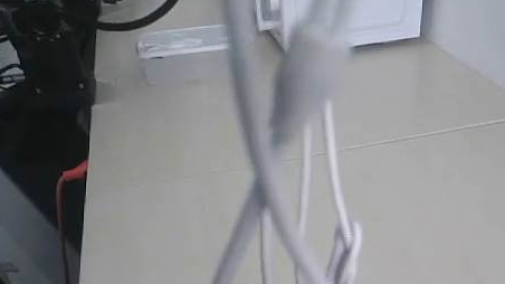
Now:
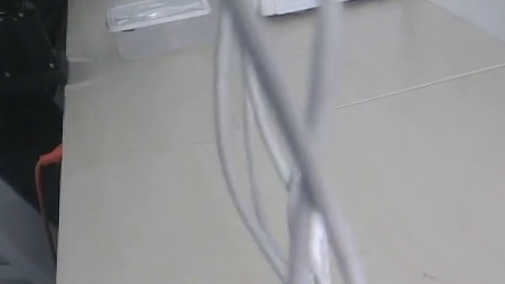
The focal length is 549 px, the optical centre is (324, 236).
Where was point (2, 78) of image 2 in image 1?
[32, 94]
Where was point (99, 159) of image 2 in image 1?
[123, 180]
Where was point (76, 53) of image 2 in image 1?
[104, 74]
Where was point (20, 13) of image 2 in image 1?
[57, 35]
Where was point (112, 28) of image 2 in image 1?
[141, 54]
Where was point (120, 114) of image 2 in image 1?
[144, 138]
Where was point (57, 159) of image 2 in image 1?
[79, 176]
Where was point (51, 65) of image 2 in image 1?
[81, 85]
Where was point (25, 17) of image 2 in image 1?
[61, 38]
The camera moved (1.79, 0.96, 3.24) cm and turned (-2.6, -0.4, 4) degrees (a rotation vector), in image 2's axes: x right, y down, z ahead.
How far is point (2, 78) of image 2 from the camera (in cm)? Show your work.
In image 1: (32, 94)
Lens distortion: small
Corrected for the turn = (32, 94) rotated by (2.6, 0.4, -4) degrees = (23, 89)
Shift in x = 23 - 2 = 21 px
Pixels from centre = 23 - 324 = -301 px
Depth = (focal length * move right - pixels from centre * move ahead) / shift = (549 * 1.79 - (-301) * 3.24) / 21 = (982.71 - (-975.24)) / 21 = 1957.95 / 21 = 93.2 cm
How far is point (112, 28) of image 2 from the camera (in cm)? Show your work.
In image 1: (141, 54)
Lens distortion: small
Corrected for the turn = (141, 54) rotated by (2.6, 0.4, -4) degrees = (129, 40)
Shift in x = 129 - 112 = 17 px
Pixels from centre = 129 - 324 = -195 px
Depth = (focal length * move right - pixels from centre * move ahead) / shift = (549 * 1.79 - (-195) * 3.24) / 17 = (982.71 - (-631.8)) / 17 = 1614.51 / 17 = 95.0 cm
